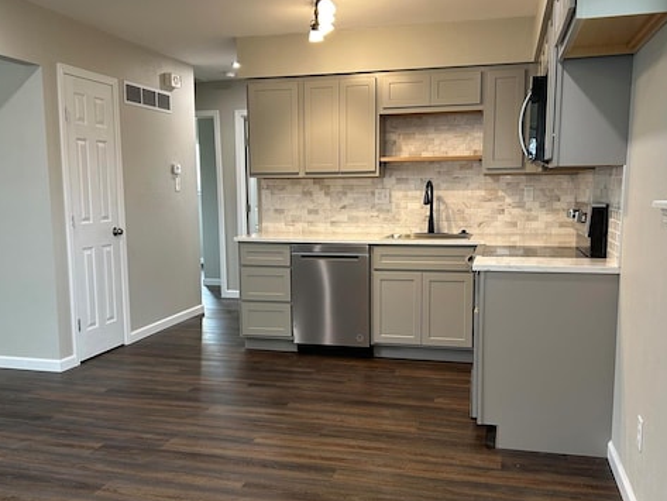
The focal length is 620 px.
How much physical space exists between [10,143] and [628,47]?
381cm

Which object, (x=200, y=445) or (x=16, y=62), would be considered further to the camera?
(x=16, y=62)

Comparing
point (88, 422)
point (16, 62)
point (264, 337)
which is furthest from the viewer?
point (264, 337)

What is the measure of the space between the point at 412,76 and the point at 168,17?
1.83 metres

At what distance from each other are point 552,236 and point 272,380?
7.91 feet

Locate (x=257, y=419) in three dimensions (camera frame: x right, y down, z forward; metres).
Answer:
(-0.42, 0.94, 3.40)

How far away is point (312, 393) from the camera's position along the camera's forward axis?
3.87 m

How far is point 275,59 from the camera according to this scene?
16.6ft

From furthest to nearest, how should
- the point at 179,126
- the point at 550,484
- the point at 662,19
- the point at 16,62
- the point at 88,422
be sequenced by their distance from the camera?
the point at 179,126, the point at 16,62, the point at 88,422, the point at 550,484, the point at 662,19

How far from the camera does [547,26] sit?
11.6ft

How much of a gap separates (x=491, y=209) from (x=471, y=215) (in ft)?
0.52

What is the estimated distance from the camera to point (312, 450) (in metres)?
2.97

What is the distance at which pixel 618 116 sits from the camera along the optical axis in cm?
274

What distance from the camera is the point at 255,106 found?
16.7 ft

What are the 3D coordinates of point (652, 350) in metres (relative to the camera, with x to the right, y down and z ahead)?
(1.09, 0.34, 2.14)

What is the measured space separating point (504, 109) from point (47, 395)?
146 inches

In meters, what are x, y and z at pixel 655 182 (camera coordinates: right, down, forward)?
(1.12, -0.23, 2.21)

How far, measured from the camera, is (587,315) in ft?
9.32

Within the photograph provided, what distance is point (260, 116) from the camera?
510cm

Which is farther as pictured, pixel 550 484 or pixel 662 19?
pixel 550 484

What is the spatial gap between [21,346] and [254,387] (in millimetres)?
1807

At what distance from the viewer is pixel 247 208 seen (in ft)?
23.4

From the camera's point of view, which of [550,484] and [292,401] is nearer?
[550,484]
